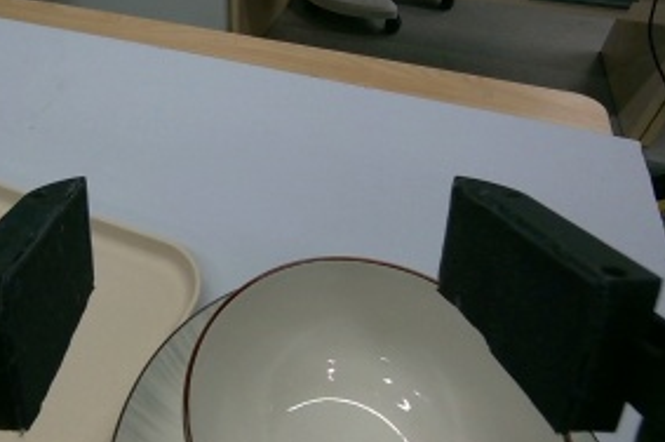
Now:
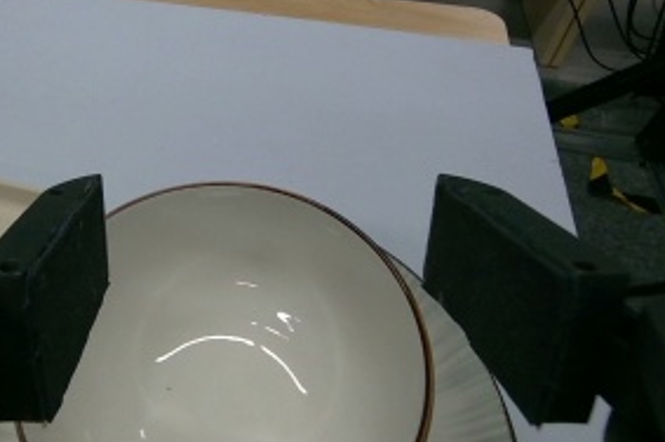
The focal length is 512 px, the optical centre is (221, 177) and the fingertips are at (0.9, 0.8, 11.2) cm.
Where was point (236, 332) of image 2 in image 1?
[353, 397]
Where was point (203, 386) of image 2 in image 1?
out of view
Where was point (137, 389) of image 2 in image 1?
[262, 441]
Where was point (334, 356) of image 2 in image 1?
[455, 433]
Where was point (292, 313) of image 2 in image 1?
[411, 386]
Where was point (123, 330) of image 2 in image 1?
[249, 385]
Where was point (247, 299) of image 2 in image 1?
[365, 367]
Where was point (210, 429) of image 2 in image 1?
out of view
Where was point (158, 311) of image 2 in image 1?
[283, 370]
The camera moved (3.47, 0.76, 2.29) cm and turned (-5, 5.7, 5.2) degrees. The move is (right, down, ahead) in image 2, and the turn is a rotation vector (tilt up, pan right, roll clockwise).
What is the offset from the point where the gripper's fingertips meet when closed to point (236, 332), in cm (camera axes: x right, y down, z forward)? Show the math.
Same point in image 1: (353, 397)
Lens distortion: small
With the camera's turn undone = (353, 397) rotated by (5, -5.7, -5.2) degrees = (313, 332)
Disparity in x = 313 − 236 = 77 px
Pixels from centre = 313 − 221 = 92 px
Depth = (focal length × move right − pixels from centre × move ahead) ÷ disparity = (512 × 3.47 − 92 × 2.29) ÷ 77 = (1776.64 − 210.68) ÷ 77 = 1565.96 ÷ 77 = 20.3 cm
Right of the camera = (x − centre x) × depth ÷ focal length = (236 − 221) × 20.3 ÷ 512 = 0.6 cm
Down from the camera = (y − centre y) × depth ÷ focal length = (332 − 177) × 20.3 ÷ 512 = 6.1 cm
Offset = (right, down, depth) − fingertips = (0.6, 6.1, 20.3) − (0.9, 0.8, 11.2) = (-0.3, 5.3, 9.1) cm
Is that point where the fingertips would close? no
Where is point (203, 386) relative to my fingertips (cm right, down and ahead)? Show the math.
Same point in image 1: out of view, so can't triangulate
Depth by eye ≈ 19.0 cm
Right of the camera = (x − centre x) × depth ÷ focal length = (203 − 221) × 19.0 ÷ 512 = -0.7 cm
Down from the camera = (y − centre y) × depth ÷ focal length = (386 − 177) × 19.0 ÷ 512 = 7.8 cm
Offset = (right, down, depth) − fingertips = (-0.7, 7.8, 19.0) − (0.9, 0.8, 11.2) = (-1.6, 7.0, 7.8) cm
Is that point where the fingertips would close? no
